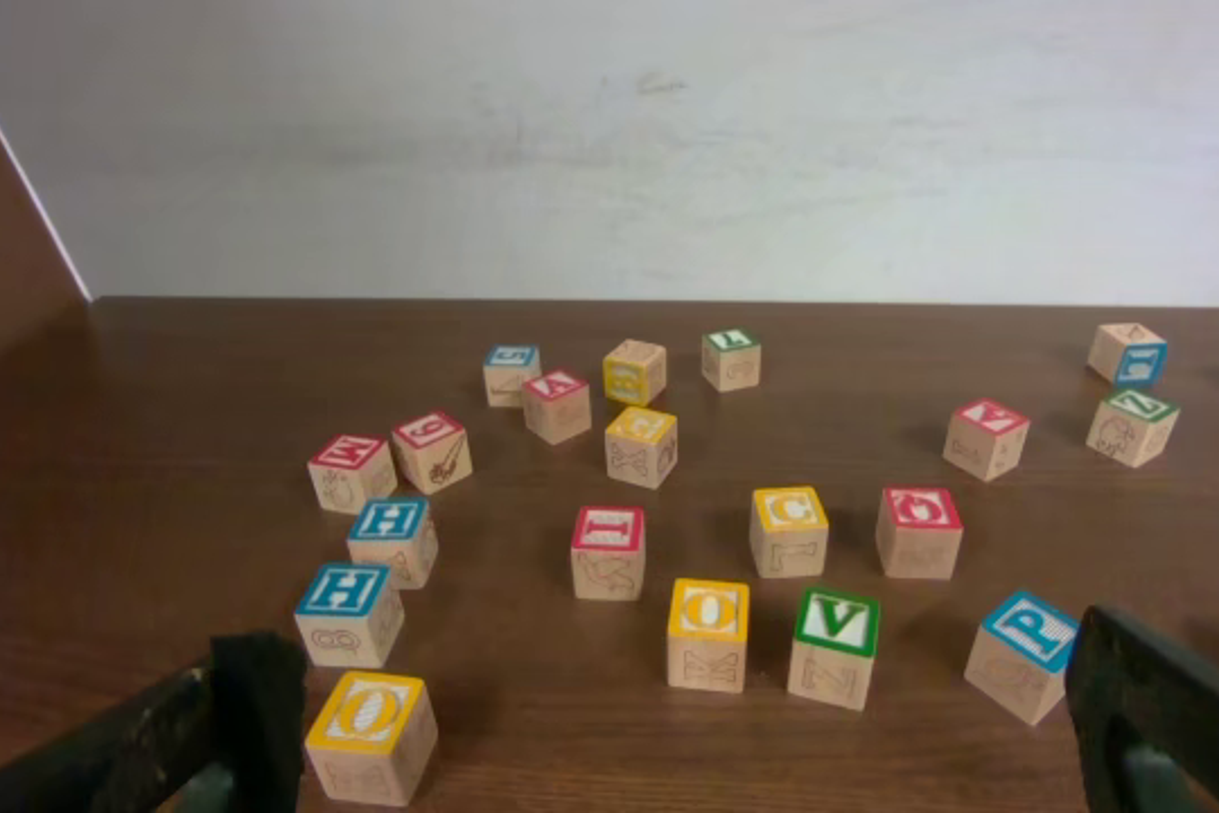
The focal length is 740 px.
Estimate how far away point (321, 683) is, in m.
0.29
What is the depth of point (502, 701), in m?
0.28
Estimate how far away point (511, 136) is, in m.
0.57
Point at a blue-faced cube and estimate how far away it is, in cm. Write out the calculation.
Location: (348, 613)
Opposite edges: (296, 616), (402, 616)
Size in the image = 402 − 296 = 106 px
Physical size ≈ 4.1 cm
Distance = focal length × physical size / size in the image = 740 × 4.1 / 106 = 28.6 cm
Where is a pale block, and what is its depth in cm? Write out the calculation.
Location: (353, 470)
Opposite edges: (313, 485), (390, 460)
Size in the image = √((390 − 313)² + (485 − 460)²) = 81 px
Physical size ≈ 4.0 cm
Distance = focal length × physical size / size in the image = 740 × 4.0 / 81 = 36.5 cm
